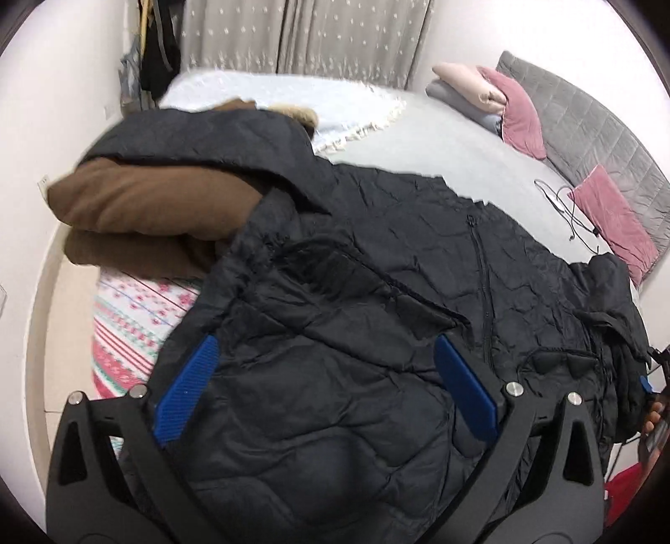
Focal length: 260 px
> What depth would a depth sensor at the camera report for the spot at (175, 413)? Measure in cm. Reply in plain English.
The spot at (175, 413) sits about 6.4 cm away.
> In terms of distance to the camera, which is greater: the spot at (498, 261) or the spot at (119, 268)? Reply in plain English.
The spot at (498, 261) is further away.
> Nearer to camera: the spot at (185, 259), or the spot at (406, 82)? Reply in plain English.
Should be the spot at (185, 259).
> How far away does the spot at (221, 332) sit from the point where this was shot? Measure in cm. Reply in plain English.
Approximately 17.5 cm.
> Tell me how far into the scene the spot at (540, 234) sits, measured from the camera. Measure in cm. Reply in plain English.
52.5 cm.
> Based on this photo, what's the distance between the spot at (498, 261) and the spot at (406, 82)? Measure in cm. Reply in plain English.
About 255.4 cm.
